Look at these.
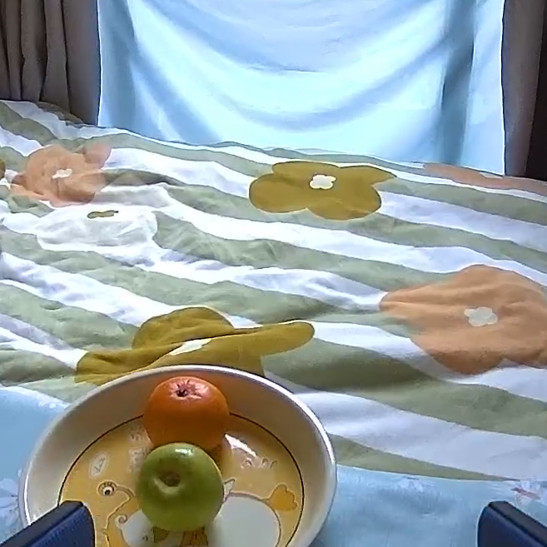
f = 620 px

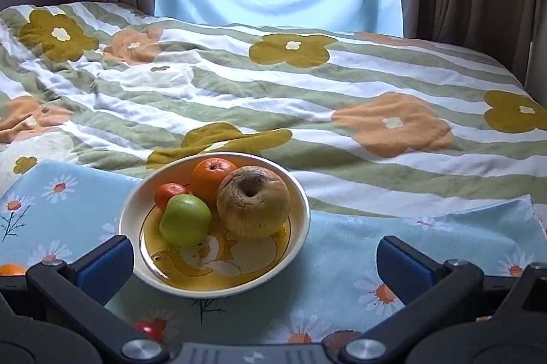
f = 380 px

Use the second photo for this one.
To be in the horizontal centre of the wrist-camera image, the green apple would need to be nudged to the right.
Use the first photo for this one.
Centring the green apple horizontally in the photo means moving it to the right.
